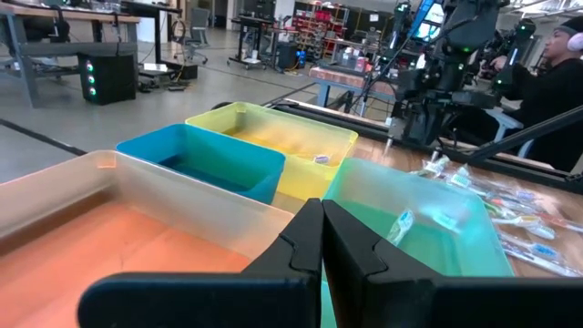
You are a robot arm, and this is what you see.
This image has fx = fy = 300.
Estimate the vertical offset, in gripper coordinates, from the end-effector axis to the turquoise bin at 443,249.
For the arm to point straight at the turquoise bin at 443,249, its up/down shift in the gripper frame is 7.2in down.

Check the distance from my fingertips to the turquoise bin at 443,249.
The turquoise bin at 443,249 lies roughly 13.9in from the fingertips.

